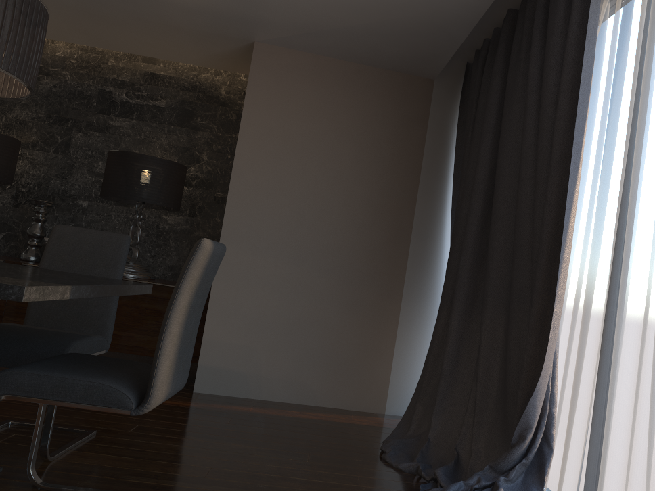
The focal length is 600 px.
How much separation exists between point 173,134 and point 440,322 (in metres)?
2.98

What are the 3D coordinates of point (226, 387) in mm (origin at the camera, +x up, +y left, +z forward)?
(-976, 688, 4221)

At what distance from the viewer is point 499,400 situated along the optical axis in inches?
115

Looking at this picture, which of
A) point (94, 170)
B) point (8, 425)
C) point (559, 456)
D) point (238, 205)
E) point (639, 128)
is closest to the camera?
point (639, 128)

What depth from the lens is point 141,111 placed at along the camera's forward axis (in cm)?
532

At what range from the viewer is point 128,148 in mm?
5300

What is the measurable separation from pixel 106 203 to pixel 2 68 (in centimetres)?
328

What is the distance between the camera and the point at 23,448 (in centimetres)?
269

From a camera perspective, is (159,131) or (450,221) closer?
(450,221)

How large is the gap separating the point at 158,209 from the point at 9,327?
2610mm

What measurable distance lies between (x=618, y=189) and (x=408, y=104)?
2245mm

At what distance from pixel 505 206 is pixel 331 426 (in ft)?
5.66

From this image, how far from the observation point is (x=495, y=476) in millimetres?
2565

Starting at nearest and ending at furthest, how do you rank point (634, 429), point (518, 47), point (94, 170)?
point (634, 429), point (518, 47), point (94, 170)

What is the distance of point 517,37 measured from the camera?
3316 mm

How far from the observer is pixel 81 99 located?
17.5ft

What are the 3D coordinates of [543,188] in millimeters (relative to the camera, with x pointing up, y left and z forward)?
(270, -1019, 2712)

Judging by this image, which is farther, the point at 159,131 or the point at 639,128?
the point at 159,131

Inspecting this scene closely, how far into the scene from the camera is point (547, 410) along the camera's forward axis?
2.53 meters

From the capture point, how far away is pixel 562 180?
100 inches

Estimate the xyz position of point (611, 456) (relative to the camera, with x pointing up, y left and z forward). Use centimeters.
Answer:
(-78, -105, 211)

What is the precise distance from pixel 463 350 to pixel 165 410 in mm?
1765
